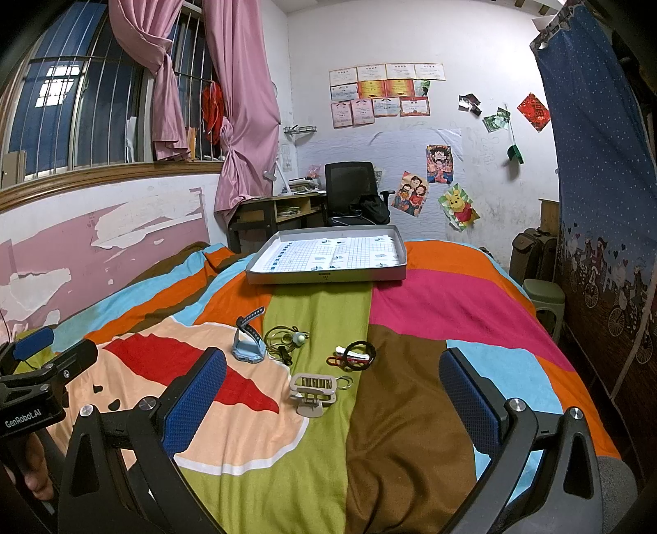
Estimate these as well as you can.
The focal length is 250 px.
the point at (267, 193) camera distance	189.7 cm
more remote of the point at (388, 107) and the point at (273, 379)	the point at (388, 107)
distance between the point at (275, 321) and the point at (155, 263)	91.3 cm
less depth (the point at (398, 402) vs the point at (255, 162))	the point at (398, 402)
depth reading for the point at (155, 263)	99.9 cm
